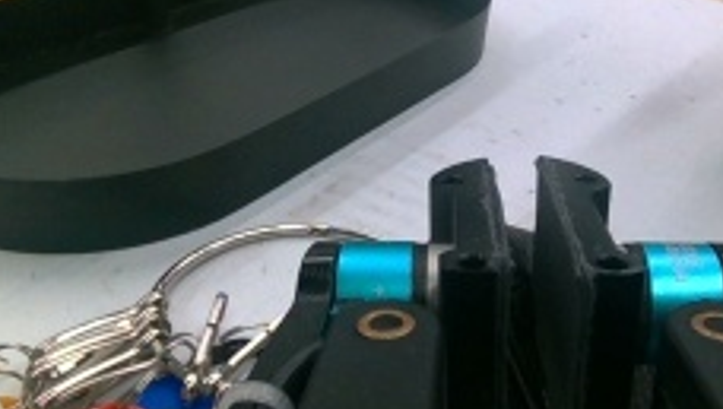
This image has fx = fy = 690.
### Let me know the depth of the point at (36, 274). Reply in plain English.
Relative to the camera, the point at (36, 274) sits at a depth of 9.2in.

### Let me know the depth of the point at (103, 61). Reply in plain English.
Relative to the camera, the point at (103, 61) sits at a depth of 13.6in.

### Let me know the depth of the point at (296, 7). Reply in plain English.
Relative to the camera, the point at (296, 7) sits at a depth of 16.1in.

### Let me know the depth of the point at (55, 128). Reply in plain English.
Relative to the camera, the point at (55, 128) sits at a depth of 11.9in.

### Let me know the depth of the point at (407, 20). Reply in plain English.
Relative to the camera, the point at (407, 20) sits at a depth of 15.9in.

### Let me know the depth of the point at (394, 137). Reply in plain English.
Relative to the camera, the point at (394, 137) sits at a depth of 11.9in.

